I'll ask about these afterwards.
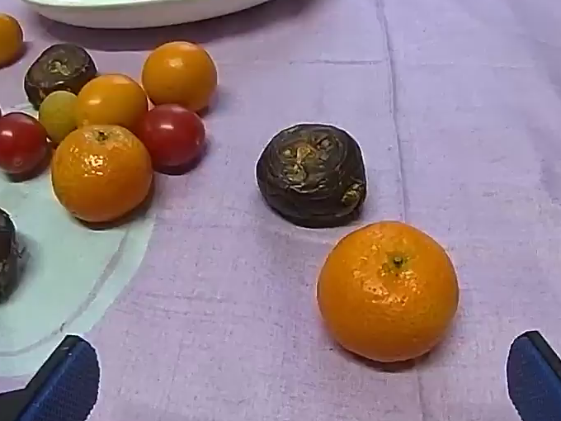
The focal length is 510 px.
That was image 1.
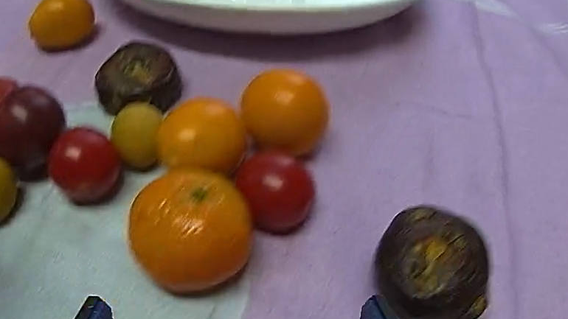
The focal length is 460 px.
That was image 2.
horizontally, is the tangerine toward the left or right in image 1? left
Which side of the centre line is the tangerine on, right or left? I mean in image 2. left
